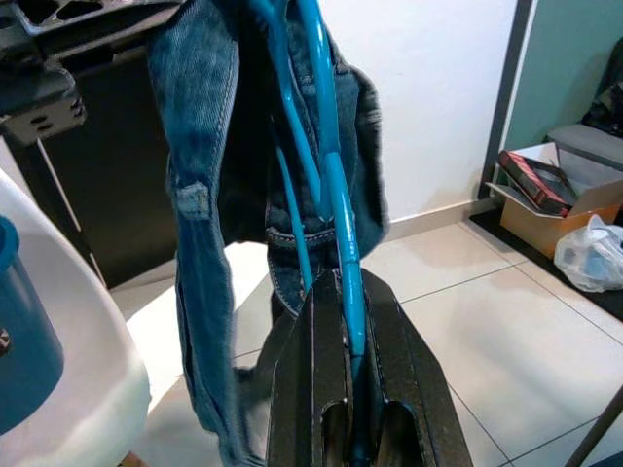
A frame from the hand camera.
**Question:** Can you tell if the point at (127, 349) is closer to the camera than the point at (363, 437)? (yes/no)
**Answer:** no

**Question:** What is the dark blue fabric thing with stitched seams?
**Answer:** It is a denim garment.

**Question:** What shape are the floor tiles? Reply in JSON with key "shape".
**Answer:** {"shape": "rectangular"}

**Question:** Ranking the point at (512, 185) and the point at (313, 417) by distance from the camera, which comes out farther?
**Answer:** the point at (512, 185)

**Question:** What's the camera's distance to the point at (505, 157)?
**Answer:** 130.1cm

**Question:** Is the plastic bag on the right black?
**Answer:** No, it's white and see-through.

**Question:** What's the z-distance of the blue bar at pixel (345, 223) from the camera?
**Answer:** 9.3cm

